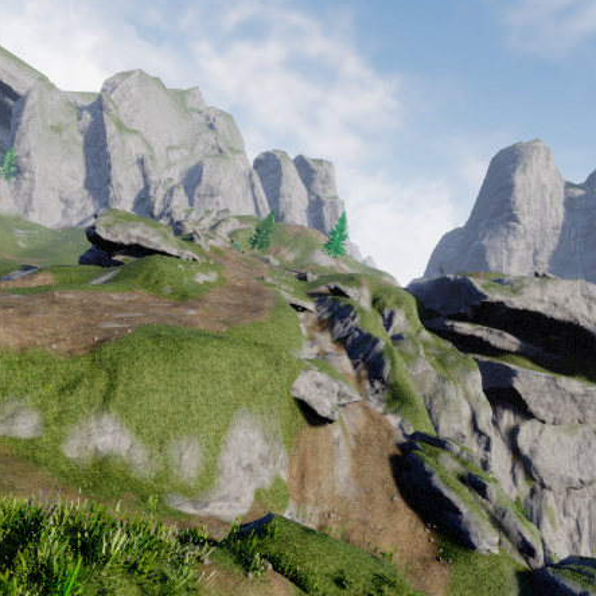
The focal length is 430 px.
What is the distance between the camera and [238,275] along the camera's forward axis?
4967 centimetres

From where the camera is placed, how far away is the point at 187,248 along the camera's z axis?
171ft

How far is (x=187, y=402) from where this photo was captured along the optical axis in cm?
2173

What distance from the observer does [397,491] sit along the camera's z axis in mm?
27717

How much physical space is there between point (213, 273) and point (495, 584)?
33.8 meters

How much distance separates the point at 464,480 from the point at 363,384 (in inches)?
454

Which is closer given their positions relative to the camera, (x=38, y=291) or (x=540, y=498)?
(x=38, y=291)

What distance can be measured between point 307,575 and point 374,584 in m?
2.10

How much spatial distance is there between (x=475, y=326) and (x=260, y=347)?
42679 mm

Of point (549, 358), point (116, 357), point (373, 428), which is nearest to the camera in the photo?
point (116, 357)

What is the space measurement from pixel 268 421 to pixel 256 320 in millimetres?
10788

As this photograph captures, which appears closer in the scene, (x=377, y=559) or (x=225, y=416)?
(x=377, y=559)

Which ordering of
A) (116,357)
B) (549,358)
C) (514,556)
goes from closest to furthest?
(116,357) → (514,556) → (549,358)

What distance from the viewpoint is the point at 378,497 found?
2684cm

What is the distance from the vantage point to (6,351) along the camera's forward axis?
756 inches

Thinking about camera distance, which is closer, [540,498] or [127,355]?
[127,355]

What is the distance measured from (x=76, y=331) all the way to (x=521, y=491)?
50.9 meters

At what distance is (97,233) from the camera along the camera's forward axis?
151ft

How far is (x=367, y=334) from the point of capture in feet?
147

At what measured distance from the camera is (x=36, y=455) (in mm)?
16733

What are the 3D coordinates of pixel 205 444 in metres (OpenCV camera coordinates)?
(-4.71, 7.27, 21.43)

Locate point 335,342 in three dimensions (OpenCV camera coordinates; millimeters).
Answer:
(3620, 4535, 45411)

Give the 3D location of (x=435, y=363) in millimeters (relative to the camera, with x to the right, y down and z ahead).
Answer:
(15746, 7655, 53161)
